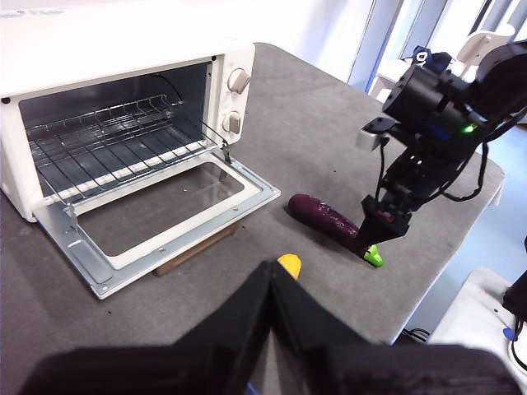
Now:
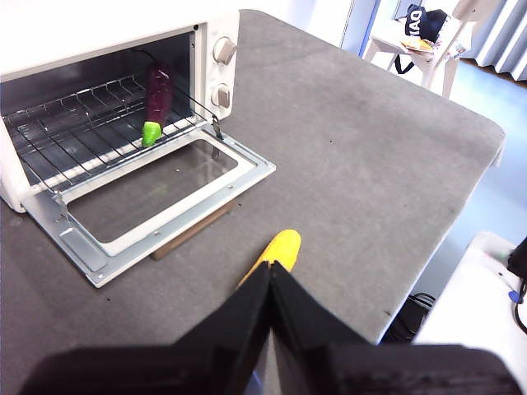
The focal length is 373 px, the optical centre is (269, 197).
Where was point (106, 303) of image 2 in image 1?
[107, 315]
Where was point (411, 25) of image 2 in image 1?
[416, 66]
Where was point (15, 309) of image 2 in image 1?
[18, 315]
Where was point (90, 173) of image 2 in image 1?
[102, 188]
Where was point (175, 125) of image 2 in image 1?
[187, 147]
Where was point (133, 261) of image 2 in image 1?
[138, 275]
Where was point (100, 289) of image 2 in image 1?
[103, 301]
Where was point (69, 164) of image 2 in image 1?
[83, 178]
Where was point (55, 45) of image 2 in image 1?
[82, 67]
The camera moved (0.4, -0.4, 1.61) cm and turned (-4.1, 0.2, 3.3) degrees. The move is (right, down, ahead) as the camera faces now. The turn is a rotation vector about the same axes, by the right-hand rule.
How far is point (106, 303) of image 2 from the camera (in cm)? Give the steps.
Same point in image 1: (107, 315)
Lens distortion: small
Corrected for the turn = (107, 315) rotated by (4.1, -0.2, -3.3) degrees = (115, 295)
Disparity in x = 115 - 106 = 9 px, too small to triangulate
Depth by eye: about 41.9 cm
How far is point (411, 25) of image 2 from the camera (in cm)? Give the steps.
Same point in image 1: (416, 66)
Lens distortion: small
Corrected for the turn = (416, 66) rotated by (4.1, -0.2, -3.3) degrees = (410, 27)
Disparity in y = 27 - 25 = 2 px, too small to triangulate
Depth by eye: about 193.2 cm
